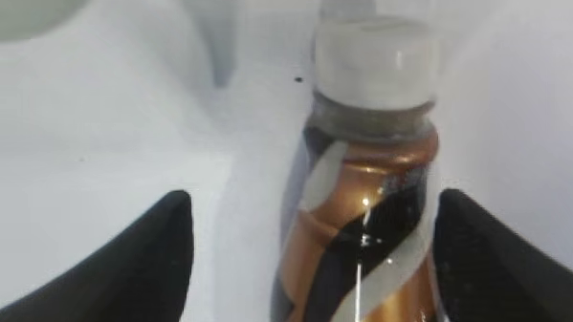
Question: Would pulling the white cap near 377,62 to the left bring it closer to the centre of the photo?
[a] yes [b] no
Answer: a

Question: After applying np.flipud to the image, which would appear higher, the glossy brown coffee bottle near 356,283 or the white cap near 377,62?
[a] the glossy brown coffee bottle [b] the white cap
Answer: a

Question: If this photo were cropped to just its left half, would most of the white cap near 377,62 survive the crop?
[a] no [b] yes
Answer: a

